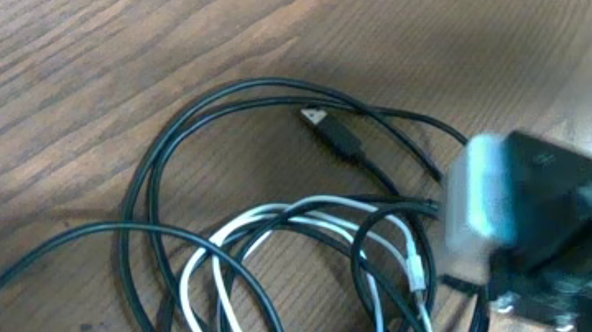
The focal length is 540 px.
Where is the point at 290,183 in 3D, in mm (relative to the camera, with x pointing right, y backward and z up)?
(-2, -301, -10)

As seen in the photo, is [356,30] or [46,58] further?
[356,30]

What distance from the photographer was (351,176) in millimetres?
313

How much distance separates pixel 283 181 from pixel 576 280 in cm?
18.6

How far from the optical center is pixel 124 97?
0.297 metres

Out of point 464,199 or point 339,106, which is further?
point 339,106

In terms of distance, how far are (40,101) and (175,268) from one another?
107mm

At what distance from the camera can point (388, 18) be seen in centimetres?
37.2

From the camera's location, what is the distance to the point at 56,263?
25.5 cm

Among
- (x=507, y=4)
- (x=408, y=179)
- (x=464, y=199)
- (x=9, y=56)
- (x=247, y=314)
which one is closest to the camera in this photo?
(x=464, y=199)

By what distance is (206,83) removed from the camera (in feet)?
1.029

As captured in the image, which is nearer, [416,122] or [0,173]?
[0,173]

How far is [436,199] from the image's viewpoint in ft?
1.053

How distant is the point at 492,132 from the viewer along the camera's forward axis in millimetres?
355

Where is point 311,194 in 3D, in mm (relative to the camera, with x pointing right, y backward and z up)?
(10, -301, -16)

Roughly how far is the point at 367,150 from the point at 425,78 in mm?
76

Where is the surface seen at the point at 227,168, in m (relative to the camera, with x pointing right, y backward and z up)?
(-0.035, -0.295, -0.002)

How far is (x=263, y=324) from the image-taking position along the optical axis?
265 mm

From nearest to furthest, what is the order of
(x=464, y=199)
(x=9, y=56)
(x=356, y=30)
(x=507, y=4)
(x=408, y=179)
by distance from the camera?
(x=464, y=199), (x=9, y=56), (x=408, y=179), (x=356, y=30), (x=507, y=4)

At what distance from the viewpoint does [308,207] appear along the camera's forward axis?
0.293 m

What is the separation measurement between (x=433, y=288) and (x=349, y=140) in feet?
0.321

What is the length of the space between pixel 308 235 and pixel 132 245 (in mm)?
88

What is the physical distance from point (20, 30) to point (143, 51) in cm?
5.9
